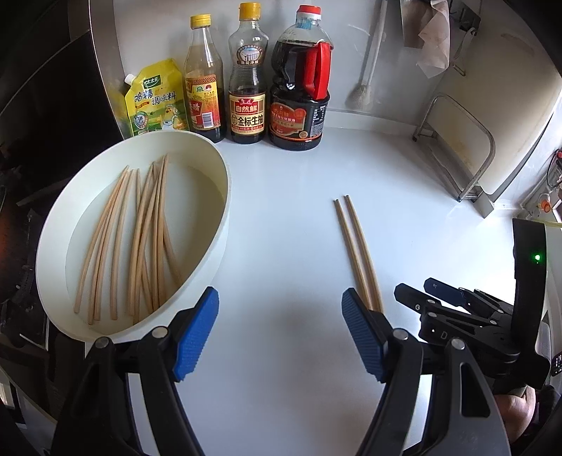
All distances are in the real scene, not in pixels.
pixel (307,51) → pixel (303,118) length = 11.2cm.
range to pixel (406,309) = 22.3cm.
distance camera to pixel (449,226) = 30.0cm.
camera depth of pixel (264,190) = 30.6cm.
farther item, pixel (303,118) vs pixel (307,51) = Pixel (303,118).
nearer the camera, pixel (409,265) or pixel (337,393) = Pixel (337,393).
